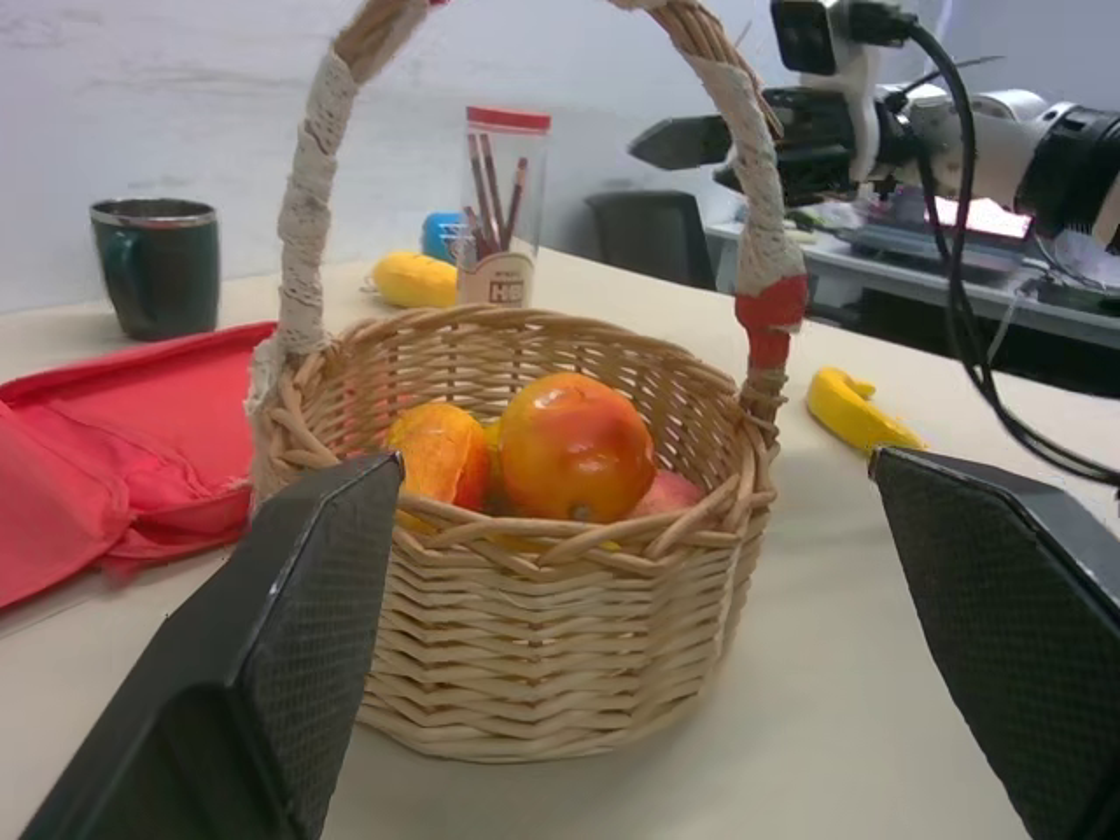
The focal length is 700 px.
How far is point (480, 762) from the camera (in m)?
0.23
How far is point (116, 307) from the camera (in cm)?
55.4
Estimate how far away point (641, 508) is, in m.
0.28
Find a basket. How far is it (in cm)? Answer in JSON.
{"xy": [538, 639], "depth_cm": 19.9}
